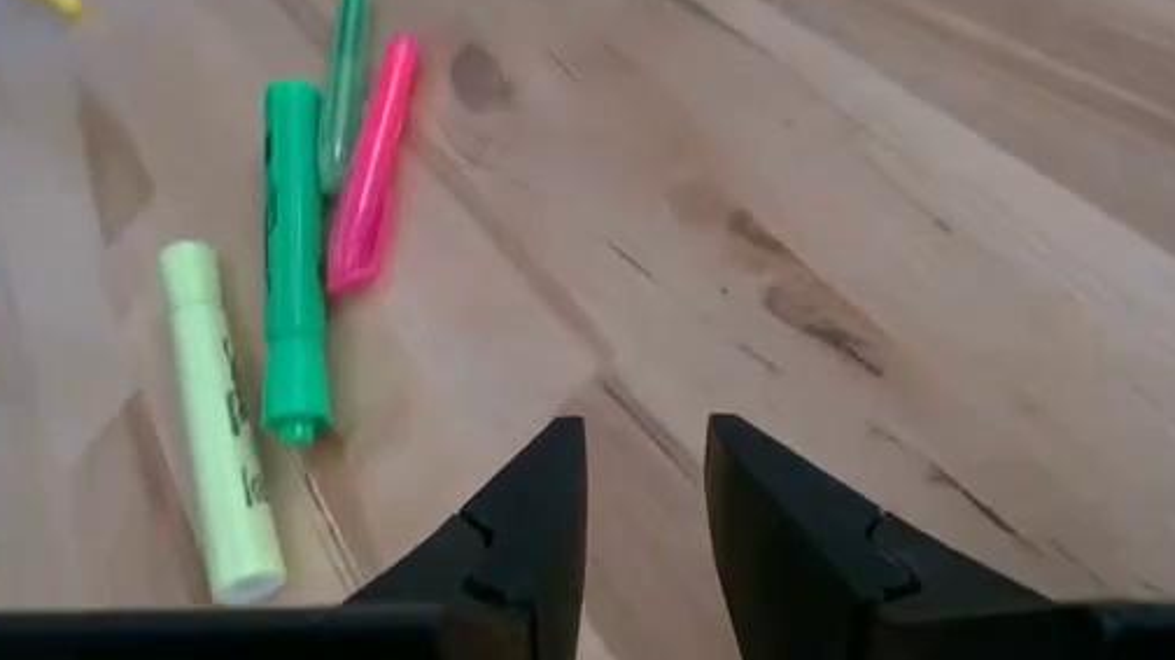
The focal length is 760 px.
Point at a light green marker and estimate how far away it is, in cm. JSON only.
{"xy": [243, 549], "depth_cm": 19.2}
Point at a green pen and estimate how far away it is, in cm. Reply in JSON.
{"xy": [350, 26], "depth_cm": 25.5}
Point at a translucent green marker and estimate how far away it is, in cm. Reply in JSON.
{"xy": [294, 409], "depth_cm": 19.9}
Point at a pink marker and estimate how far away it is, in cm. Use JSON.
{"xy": [362, 220], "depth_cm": 22.1}
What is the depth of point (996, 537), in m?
0.134
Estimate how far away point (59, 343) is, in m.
0.285
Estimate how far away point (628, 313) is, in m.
0.182
